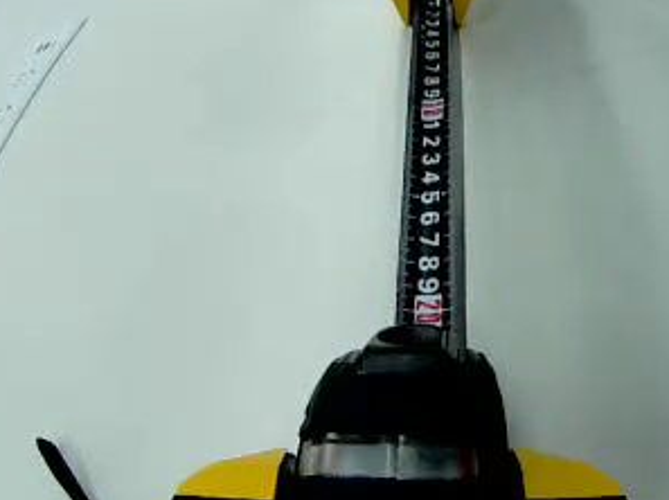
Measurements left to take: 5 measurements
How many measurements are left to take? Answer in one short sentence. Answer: There are 5 measurements left to take.
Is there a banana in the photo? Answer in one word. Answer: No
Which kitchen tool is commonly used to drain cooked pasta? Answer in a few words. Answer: A colander
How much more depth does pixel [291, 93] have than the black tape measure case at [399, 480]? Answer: Approx. 17.3 cm.
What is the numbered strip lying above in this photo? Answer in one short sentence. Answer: The numbered strip is above a pale, plain surface.
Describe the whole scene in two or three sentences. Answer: A black measuring tape with white numbers stretches over a pale surface, with a black body at the bottom of the view. Yellow parts show at the top and bottom edges. A white item with faint markings sits at the upper left, and a thin black object is at the lower left.
